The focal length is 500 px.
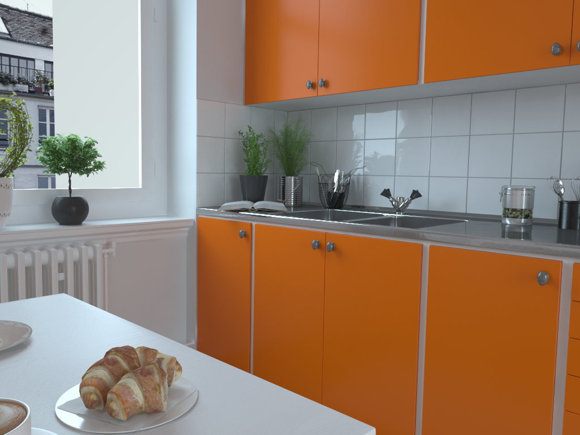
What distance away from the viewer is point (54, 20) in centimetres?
226

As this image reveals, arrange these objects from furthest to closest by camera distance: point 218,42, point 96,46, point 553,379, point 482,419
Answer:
1. point 218,42
2. point 96,46
3. point 482,419
4. point 553,379

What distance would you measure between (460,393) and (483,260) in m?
0.45

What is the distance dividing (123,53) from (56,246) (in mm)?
1023

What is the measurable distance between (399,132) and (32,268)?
5.81 feet

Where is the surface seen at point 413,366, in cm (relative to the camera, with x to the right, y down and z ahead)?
(48, 53, 174)

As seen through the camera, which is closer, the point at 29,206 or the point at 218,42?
the point at 29,206

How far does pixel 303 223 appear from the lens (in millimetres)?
2062

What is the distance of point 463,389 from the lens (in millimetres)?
1615

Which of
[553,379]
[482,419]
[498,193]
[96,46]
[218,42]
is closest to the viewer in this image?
[553,379]

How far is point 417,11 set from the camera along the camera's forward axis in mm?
2002

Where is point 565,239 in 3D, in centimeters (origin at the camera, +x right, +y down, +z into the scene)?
(86, 8, 149)

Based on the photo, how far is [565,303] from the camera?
141 centimetres

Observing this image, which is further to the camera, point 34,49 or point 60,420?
point 34,49

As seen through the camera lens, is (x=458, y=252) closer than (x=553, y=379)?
No

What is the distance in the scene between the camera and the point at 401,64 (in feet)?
6.77

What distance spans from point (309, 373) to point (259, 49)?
64.6 inches

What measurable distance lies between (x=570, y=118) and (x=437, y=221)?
0.64m

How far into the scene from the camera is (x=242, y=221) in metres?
2.35

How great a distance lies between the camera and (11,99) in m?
2.02

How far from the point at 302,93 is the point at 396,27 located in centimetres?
56

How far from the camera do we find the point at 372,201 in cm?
261

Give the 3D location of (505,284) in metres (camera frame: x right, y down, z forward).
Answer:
(0.69, 0.22, 1.51)
